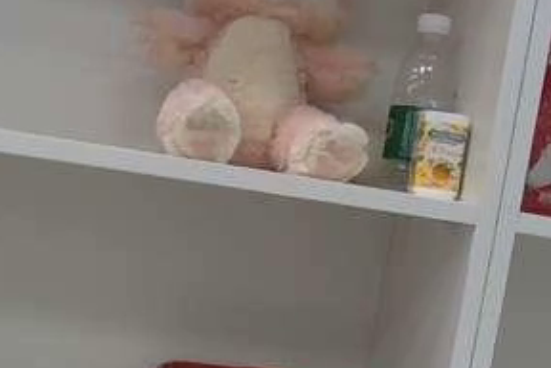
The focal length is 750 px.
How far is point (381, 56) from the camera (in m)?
0.867
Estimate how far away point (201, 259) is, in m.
0.870
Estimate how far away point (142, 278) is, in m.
0.864
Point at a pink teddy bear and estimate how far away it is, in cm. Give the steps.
Position in the image: (257, 25)
Endpoints: (150, 37), (351, 50)
Span in the image = sqrt((351 - 150)**2 + (50 - 37)**2) = 201 px
True span ~ 20.4 cm
Distance from the camera = focal length * true span / span in the image = 750 * 20.4 / 201 = 76.1 cm
